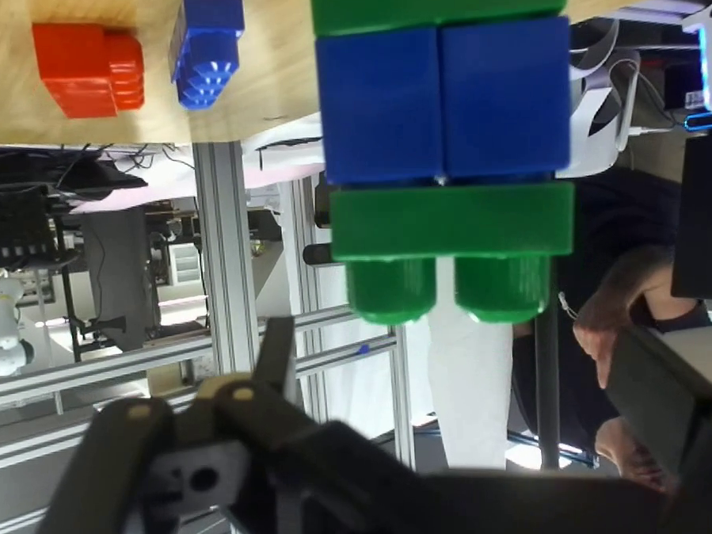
[INFO] distance from camera to the point at (511, 19): 0.149 m
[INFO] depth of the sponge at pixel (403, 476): no sponge in this image
[INFO] more remote of the point at (131, 343) and the point at (527, 507): the point at (131, 343)
[INFO] depth at the green two-stud brick at pixel (451, 221): 0.154 m
